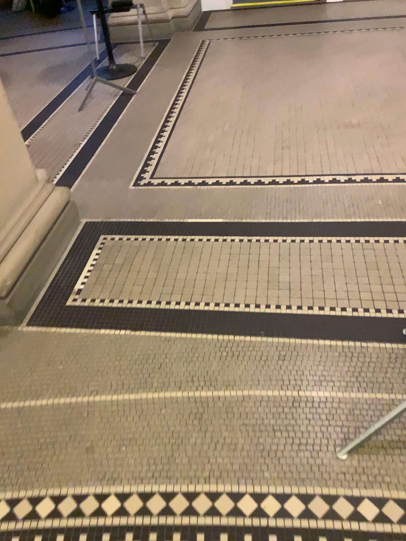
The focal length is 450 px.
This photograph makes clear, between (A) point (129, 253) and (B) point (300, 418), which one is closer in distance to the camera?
(B) point (300, 418)

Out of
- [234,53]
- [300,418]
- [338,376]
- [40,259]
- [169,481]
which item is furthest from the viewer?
[234,53]

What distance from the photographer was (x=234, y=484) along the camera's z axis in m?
1.23

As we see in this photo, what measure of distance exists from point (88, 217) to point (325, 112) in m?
1.82

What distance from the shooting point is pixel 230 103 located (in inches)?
134

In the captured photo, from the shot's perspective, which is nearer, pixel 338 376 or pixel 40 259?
pixel 338 376

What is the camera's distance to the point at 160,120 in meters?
3.26

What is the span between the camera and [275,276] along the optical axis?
73.3 inches

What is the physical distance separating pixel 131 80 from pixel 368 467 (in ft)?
12.5

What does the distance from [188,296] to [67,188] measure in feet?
3.93

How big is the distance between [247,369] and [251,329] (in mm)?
192

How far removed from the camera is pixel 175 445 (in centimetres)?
134

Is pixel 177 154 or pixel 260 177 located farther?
pixel 177 154

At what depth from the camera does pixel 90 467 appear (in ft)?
4.30

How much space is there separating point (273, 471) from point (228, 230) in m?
1.17

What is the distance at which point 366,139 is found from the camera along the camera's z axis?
2725 millimetres

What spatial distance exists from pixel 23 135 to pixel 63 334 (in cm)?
213

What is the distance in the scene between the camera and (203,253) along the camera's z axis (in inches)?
80.0

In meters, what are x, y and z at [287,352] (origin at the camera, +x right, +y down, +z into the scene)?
(0.30, 0.31, 1.57)

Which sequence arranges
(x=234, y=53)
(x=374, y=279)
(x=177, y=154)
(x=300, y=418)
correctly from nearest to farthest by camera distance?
1. (x=300, y=418)
2. (x=374, y=279)
3. (x=177, y=154)
4. (x=234, y=53)

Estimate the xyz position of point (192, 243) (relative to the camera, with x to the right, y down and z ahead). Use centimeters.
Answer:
(-5, -10, 210)

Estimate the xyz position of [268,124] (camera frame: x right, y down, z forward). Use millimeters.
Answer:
(449, -947, 3023)

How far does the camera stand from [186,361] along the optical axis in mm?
1576
